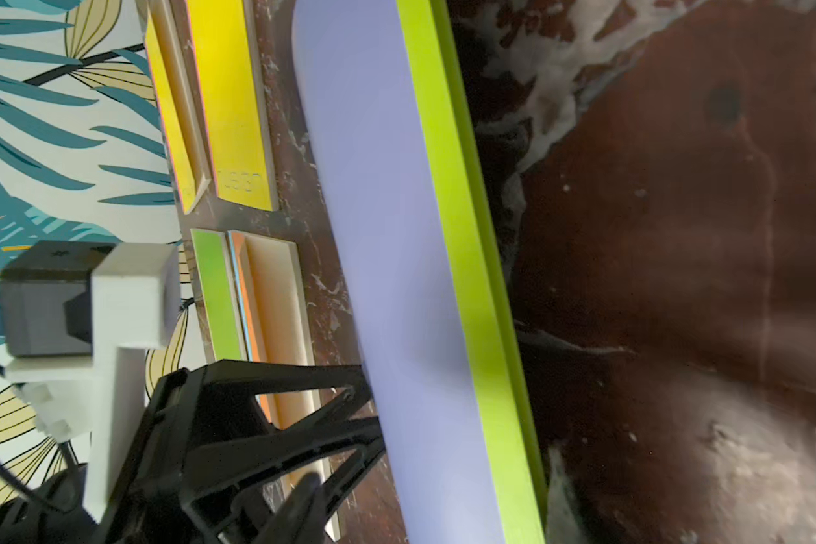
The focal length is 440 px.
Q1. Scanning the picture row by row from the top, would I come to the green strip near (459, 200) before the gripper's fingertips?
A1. Yes

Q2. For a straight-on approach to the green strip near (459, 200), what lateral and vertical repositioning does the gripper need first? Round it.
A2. 1 centimetre right, 5 centimetres up

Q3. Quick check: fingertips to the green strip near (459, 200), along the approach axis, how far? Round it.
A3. Approx. 3 centimetres

